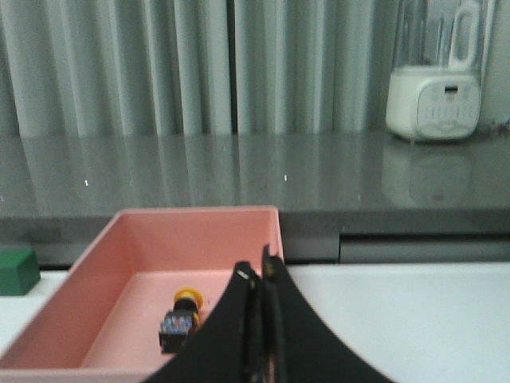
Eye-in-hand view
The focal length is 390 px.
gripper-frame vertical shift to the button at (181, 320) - Down 237mm
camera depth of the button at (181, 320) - 454mm
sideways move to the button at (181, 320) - Left 87mm
